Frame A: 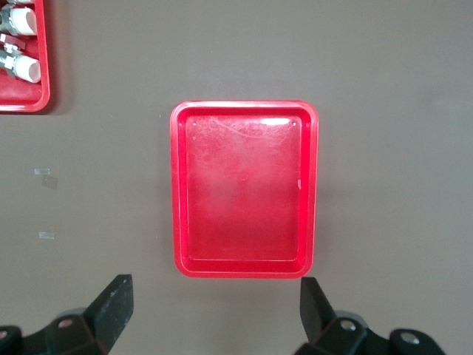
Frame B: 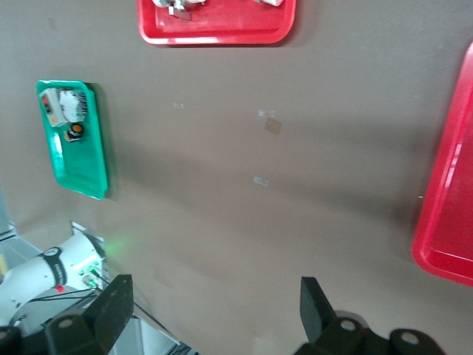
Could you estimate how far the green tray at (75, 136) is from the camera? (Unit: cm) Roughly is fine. 82
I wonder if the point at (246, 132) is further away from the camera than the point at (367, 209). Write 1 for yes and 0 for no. 1
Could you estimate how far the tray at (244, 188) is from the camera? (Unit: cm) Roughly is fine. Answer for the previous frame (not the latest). 55
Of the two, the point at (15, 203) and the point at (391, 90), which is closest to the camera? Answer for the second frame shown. point at (391, 90)
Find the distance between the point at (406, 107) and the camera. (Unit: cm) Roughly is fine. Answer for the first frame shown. 52
